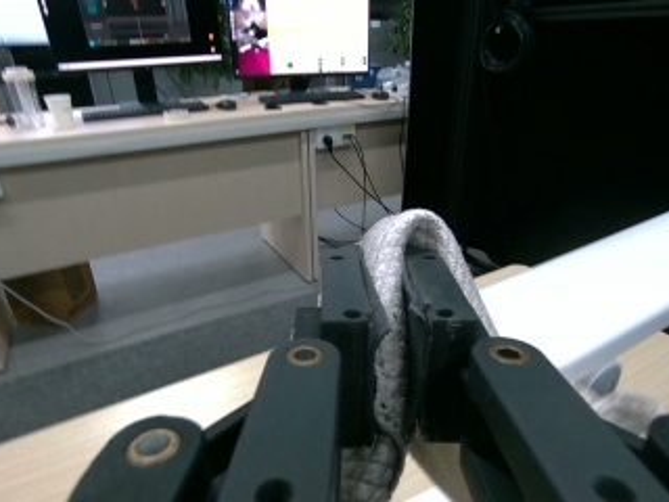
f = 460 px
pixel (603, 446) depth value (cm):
5
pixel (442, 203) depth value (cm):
175
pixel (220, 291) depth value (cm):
201
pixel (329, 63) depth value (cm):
201
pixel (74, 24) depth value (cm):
161
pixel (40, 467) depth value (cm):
45
